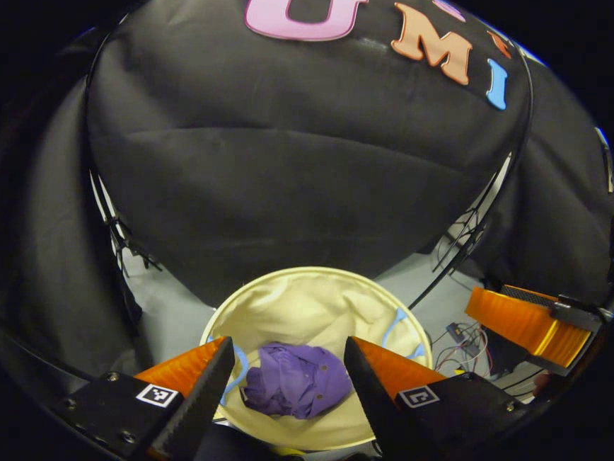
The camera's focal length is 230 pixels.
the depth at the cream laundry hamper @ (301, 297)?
393 mm
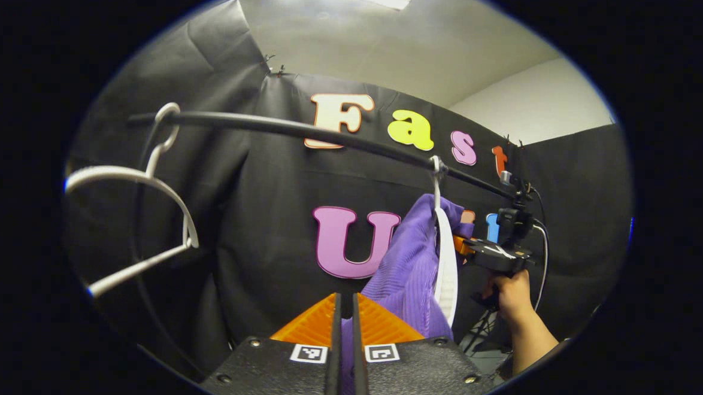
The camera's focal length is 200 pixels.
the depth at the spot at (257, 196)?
551 mm
